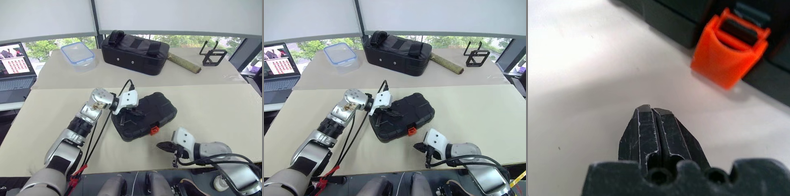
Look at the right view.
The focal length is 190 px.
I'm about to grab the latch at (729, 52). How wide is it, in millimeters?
Around 29 mm across.
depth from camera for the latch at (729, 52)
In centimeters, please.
About 8.9 cm from the camera.
